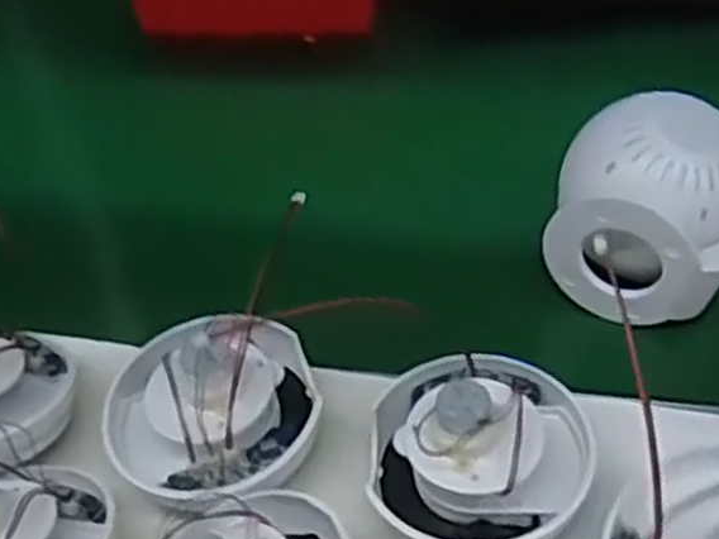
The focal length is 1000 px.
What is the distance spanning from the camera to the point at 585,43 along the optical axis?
85.8 cm

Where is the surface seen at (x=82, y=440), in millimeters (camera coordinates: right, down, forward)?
(-140, 88, 516)

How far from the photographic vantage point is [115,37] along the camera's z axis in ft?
3.29

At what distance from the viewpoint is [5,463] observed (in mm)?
485

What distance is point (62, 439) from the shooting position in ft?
1.70

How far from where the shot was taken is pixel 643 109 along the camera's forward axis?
0.53 metres

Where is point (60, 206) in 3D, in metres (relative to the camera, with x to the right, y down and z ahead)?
(-0.294, -0.061, 1.006)

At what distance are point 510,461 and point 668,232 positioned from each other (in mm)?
150

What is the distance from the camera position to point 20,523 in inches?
17.48

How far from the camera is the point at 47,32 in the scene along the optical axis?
3.096 feet

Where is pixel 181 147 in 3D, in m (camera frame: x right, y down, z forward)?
(-0.190, -0.131, 1.096)

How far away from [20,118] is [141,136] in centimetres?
14.2

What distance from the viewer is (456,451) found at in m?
0.44

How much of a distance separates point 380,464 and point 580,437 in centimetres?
9.7

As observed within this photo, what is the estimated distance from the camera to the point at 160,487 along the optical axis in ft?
1.59
